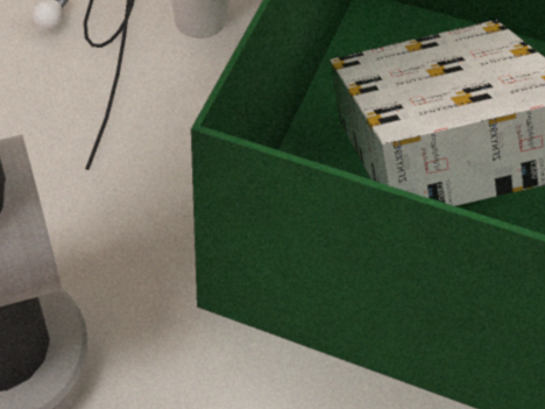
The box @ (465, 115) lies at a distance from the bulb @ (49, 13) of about 440mm.
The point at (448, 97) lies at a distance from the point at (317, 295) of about 175mm.
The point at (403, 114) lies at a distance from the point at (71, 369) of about 304mm.
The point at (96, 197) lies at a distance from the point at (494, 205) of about 340mm.
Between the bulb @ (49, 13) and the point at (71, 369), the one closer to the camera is the point at (71, 369).
